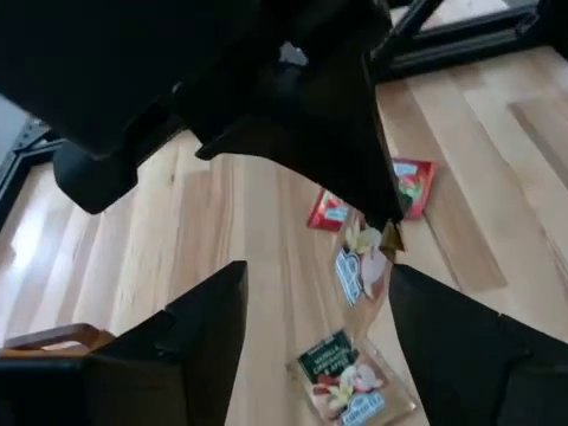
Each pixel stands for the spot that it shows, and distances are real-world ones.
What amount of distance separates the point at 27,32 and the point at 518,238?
14.23 inches

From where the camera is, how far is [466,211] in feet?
1.16

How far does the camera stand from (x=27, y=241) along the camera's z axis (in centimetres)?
46.5

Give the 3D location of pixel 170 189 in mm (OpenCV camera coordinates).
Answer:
(-136, -28, 465)

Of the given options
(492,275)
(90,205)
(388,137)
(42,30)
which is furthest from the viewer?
(388,137)

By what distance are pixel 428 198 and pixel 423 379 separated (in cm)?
31.0

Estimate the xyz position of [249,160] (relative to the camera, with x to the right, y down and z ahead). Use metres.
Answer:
(-0.042, -0.064, 0.466)

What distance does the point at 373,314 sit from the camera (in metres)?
0.16

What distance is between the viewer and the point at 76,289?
403 millimetres

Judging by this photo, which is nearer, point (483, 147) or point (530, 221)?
point (530, 221)

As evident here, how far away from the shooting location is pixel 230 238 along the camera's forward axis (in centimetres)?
39.8

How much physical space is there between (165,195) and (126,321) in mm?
156

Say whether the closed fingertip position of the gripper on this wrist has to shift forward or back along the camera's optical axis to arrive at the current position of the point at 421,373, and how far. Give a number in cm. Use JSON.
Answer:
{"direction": "back", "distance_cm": 2.2}

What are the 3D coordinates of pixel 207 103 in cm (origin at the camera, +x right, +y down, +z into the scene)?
(-2.4, -3.5, 12.3)

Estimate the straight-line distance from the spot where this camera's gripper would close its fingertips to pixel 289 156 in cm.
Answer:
5.0

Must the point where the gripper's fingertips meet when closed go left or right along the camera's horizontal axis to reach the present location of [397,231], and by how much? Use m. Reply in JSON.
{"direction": "right", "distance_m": 0.031}

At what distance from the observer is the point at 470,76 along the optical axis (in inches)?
18.52

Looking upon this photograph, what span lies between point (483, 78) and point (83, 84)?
50.1cm

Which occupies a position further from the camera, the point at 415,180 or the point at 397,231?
the point at 415,180

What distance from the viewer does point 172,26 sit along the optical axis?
6.8 cm

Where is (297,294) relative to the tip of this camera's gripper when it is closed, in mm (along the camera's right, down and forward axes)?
(0, 52, 232)

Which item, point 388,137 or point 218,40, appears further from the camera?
point 388,137

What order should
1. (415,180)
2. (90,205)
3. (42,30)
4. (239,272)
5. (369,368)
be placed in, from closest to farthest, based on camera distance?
(42,30)
(239,272)
(90,205)
(369,368)
(415,180)

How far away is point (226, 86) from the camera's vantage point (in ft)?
0.39

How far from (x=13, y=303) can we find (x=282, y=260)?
29.4cm

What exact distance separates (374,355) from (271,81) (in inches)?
9.39

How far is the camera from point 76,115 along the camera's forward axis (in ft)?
0.25
